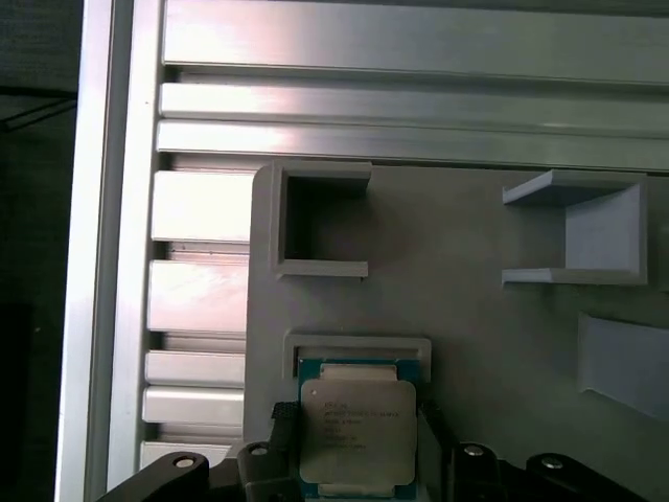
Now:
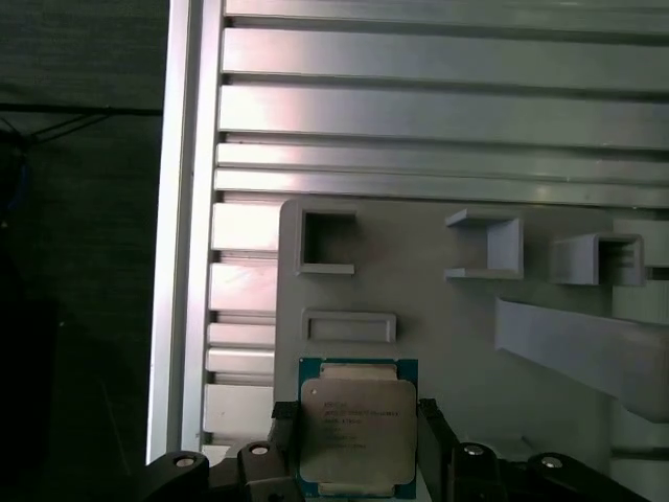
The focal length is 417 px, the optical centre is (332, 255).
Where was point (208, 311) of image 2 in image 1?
[147, 331]
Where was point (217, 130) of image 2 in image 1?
[162, 62]
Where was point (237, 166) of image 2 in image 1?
[191, 117]
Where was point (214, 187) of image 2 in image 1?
[157, 148]
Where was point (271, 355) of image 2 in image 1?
[237, 396]
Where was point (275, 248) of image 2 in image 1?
[247, 237]
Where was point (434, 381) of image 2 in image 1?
[486, 439]
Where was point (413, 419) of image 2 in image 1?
on the gripper
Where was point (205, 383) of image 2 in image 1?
[141, 440]
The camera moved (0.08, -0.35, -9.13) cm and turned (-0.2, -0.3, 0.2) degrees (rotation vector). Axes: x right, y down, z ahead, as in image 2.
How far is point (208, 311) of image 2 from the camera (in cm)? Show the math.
Same point in image 1: (147, 331)
Lens distortion: small
Corrected for the turn = (147, 331) rotated by (0.2, 0.3, -0.2) degrees = (150, 330)
Parallax in x = 150 - 208 = -58 px
Pixels from centre = 150 - 332 = -182 px
Depth = (focal length · move right - pixels from centre · move ahead) / parallax = (417 · 0.08 - (-182) · (-9.13)) / (-58) = (33.36 - 1661.66) / (-58) = -1628.3 / (-58) = 28.1 cm
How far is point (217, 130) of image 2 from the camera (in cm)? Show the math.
Same point in image 1: (162, 62)
Lens distortion: small
Corrected for the turn = (162, 62) rotated by (0.2, 0.3, -0.2) degrees = (164, 61)
Parallax in y = 61 - 130 = -69 px
Pixels from centre = 61 - 255 = -194 px
Depth = (focal length · move down - pixels from centre · move ahead) / parallax = (417 · (-0.35) - (-194) · (-9.13)) / (-69) = (-145.95 - 1771.22) / (-69) = -1917.17 / (-69) = 27.8 cm
